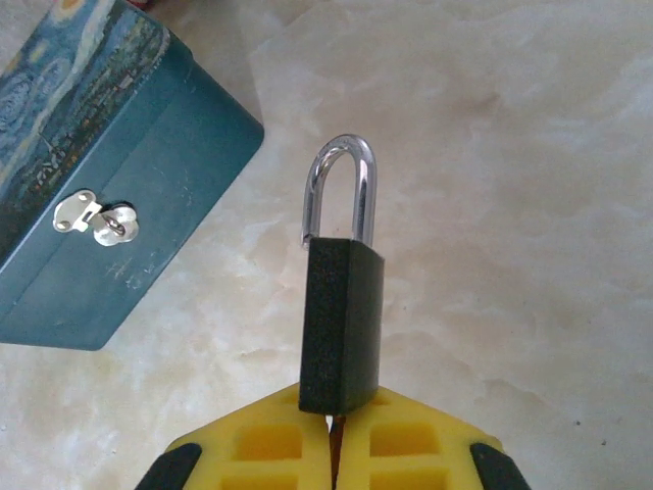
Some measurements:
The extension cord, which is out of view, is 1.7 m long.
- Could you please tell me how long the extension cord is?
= 1.7 m
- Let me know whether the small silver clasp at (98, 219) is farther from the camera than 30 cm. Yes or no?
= No
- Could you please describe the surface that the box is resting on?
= A cream, marble-patterned surface
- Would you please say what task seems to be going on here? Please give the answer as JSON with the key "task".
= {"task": "holding a padlock in the gripper near a box with a clasp, possibly to lock the box"}
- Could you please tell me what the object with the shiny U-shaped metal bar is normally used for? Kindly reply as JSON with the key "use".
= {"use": "locking things shut to keep them secure"}
